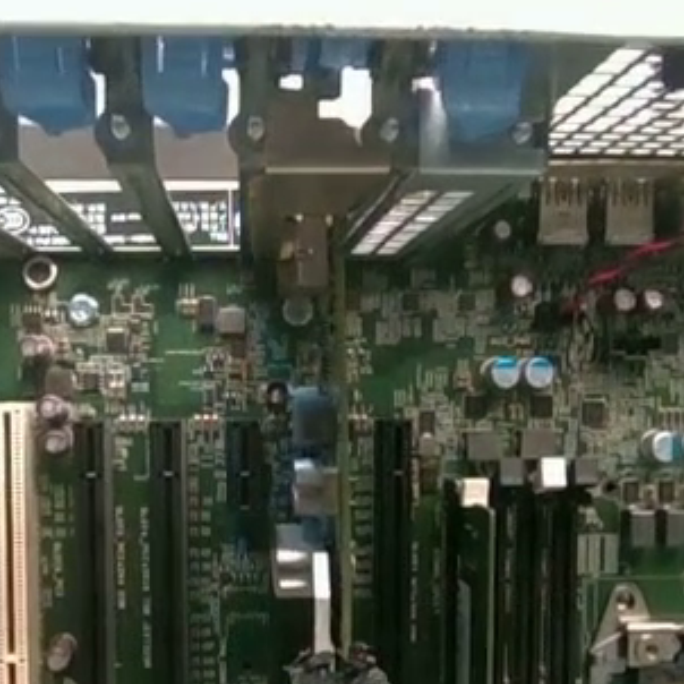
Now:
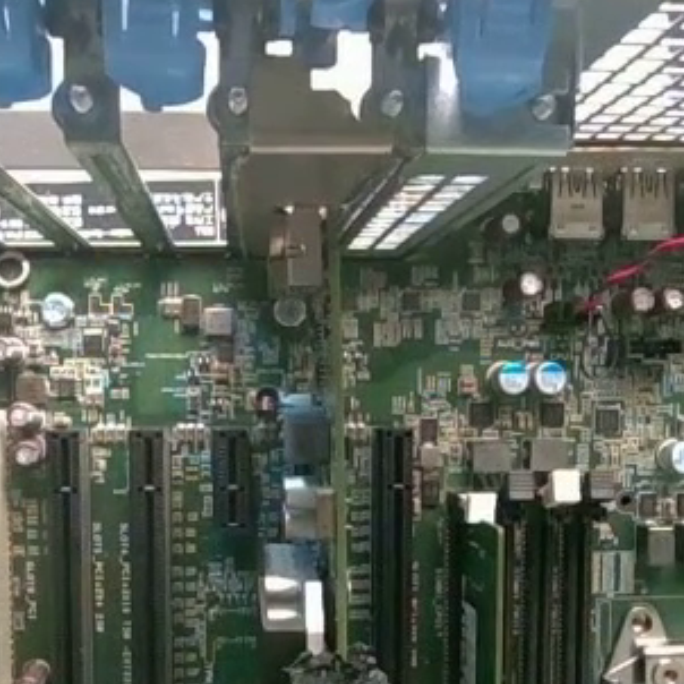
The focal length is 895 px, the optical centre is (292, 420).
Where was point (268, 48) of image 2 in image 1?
[281, 82]
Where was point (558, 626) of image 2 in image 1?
[547, 603]
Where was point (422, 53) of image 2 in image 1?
[415, 86]
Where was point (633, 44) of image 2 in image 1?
[603, 73]
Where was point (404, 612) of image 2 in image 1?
[403, 590]
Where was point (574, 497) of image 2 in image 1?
[560, 482]
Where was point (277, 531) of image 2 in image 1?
[286, 513]
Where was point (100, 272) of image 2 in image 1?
[123, 275]
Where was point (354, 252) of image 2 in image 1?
[357, 256]
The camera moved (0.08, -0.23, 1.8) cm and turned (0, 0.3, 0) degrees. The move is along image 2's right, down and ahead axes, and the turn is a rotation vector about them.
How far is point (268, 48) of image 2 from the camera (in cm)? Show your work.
Match in image 1: (281, 82)
Lens distortion: small
Without the rotation = (281, 82) rotated by (0, -0.3, 0) degrees = (276, 82)
Parallax in y = 82 - 48 = 34 px
Pixels from centre = 82 - 420 = -338 px
Depth = (focal length * move down - pixels from centre * move ahead) / parallax = (895 * (-0.23) - (-338) * 1.8) / 34 = (-205.85 - (-608.4)) / 34 = 402.55 / 34 = 11.8 cm
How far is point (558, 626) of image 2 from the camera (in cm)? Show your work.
Match in image 1: (547, 603)
Lens distortion: small
Without the rotation = (547, 603) rotated by (0, -0.3, 0) degrees = (542, 603)
Parallax in y = 603 - 626 = -23 px
Pixels from centre = 603 - 420 = 183 px
Depth = (focal length * move down - pixels from centre * move ahead) / parallax = (895 * (-0.23) - 183 * 1.8) / (-23) = (-205.85 - 329.4) / (-23) = -535.25 / (-23) = 23.3 cm
